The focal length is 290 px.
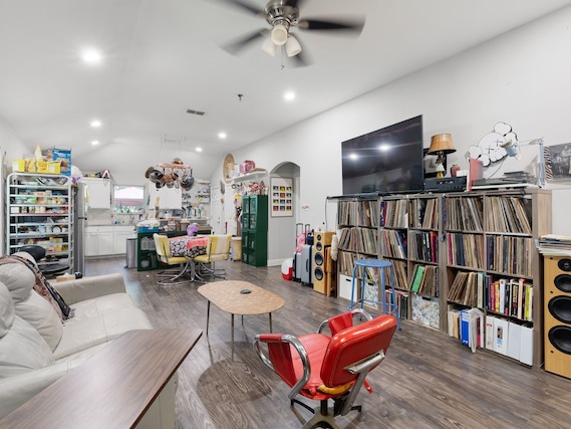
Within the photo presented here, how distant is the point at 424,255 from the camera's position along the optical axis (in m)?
3.18

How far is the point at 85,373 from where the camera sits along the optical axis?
3.78 feet

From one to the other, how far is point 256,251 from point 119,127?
3960mm

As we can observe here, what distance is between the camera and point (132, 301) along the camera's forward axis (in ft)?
9.03

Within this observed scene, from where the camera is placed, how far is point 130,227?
857 cm

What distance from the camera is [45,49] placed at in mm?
2726

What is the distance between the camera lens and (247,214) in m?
6.81

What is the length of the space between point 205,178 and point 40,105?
6.35 metres

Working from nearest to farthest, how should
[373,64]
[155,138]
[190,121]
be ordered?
1. [373,64]
2. [190,121]
3. [155,138]

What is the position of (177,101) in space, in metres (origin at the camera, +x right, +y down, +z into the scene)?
(-1.76, -1.83, 4.76)

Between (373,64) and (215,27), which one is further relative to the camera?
(373,64)

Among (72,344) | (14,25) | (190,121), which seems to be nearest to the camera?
(72,344)

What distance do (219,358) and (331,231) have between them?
8.82ft

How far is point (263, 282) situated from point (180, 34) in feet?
12.4

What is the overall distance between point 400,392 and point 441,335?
120 centimetres

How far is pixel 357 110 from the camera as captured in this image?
4.41 meters

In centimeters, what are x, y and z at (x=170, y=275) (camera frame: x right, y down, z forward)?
(-221, 118, 562)

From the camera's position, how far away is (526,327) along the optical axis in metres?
2.42

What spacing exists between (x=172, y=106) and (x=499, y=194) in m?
4.83

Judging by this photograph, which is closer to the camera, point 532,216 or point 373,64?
point 532,216

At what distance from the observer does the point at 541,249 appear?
2292 millimetres

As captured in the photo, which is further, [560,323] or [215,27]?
[215,27]

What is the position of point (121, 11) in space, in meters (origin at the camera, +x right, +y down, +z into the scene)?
(-1.39, -1.73, 2.50)
